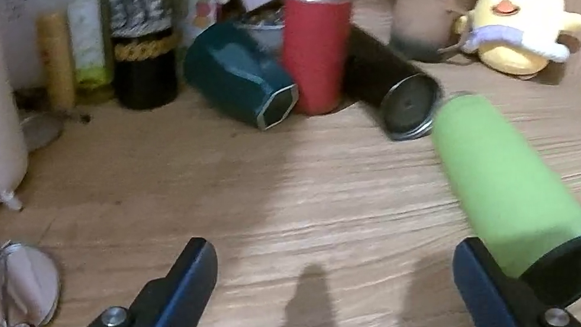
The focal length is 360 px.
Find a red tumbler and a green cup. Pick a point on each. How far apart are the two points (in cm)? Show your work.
Red tumbler: pixel (318, 11), depth ≈ 28.2 cm
Green cup: pixel (242, 80), depth ≈ 28.5 cm
Gap in the image plane ≈ 8.3 cm
Depth gap = 28.5 - 28.2 = 0.3 cm
Distance = √(gap in the image plane² + depth gap²) = √(8.3² + 0.3²) = 8.3 cm
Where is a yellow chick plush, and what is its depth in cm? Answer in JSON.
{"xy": [518, 16], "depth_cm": 45.6}
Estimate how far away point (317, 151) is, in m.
0.29
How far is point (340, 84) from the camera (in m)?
0.33
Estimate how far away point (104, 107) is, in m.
0.31
